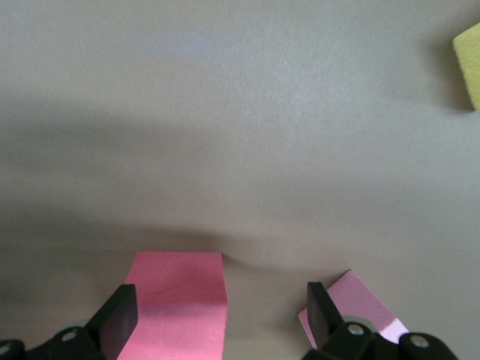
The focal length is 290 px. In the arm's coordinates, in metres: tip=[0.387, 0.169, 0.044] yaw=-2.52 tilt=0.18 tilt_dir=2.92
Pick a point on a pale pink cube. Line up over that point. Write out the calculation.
Pale pink cube: at (353, 300)
Where the gripper would land: (222, 286)
Error right in the image ~ 0.094 m
Error up in the image ~ -0.037 m
Image right, in the arm's axes = (cos(yaw), sin(yaw)) = (cos(-2.52), sin(-2.52)) = (-0.813, -0.582)
Image up, in the arm's axes = (-sin(yaw), cos(yaw)) = (0.582, -0.813)
Move = error right * image right + error up * image up = 0.094 * (-0.813, -0.582) + (-0.037) * (0.582, -0.813) = (-0.098, -0.025) m
Goal = tip + move = (0.387, 0.169) + (-0.098, -0.025) = (0.289, 0.144) m
Distance to move = sqrt((-0.098)**2 + (-0.025)**2) = 0.101 m
Lined up before moving (within 0.02 m)? 0.101 >= 0.02, so no
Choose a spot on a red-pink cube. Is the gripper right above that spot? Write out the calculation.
Red-pink cube: at (180, 300)
Where the gripper would land: (222, 286)
Error right in the image ~ -0.023 m
Error up in the image ~ -0.001 m
Image right, in the arm's axes = (cos(yaw), sin(yaw)) = (cos(-2.52), sin(-2.52)) = (-0.813, -0.582)
Image up, in the arm's axes = (-sin(yaw), cos(yaw)) = (0.582, -0.813)
Move = error right * image right + error up * image up = -0.023 * (-0.813, -0.582) + (-0.001) * (0.582, -0.813) = (0.018, 0.014) m
Goal = tip + move = (0.387, 0.169) + (0.018, 0.014) = (0.405, 0.183) m
Distance to move = sqrt(0.018**2 + 0.014**2) = 0.023 m
Lined up (within 0.02 m)? 0.023 >= 0.02, so no
